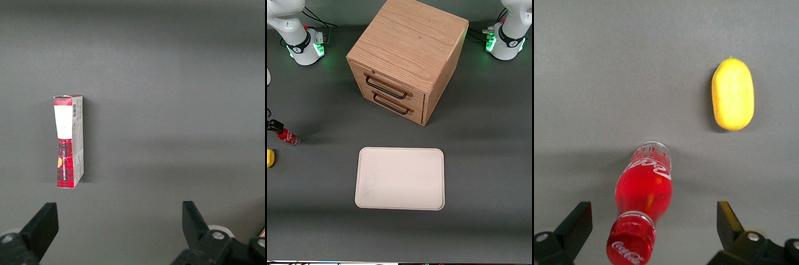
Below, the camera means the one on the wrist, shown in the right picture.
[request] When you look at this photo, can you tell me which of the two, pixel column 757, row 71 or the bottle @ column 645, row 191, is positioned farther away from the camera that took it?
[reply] pixel column 757, row 71
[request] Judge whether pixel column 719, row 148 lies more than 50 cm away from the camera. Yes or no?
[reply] no
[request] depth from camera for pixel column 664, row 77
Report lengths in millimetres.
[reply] around 279 mm
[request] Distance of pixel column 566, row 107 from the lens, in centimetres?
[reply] around 28.3 cm
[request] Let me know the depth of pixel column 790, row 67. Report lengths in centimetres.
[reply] around 27.8 cm
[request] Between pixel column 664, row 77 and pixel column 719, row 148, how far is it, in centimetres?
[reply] around 12.1 cm
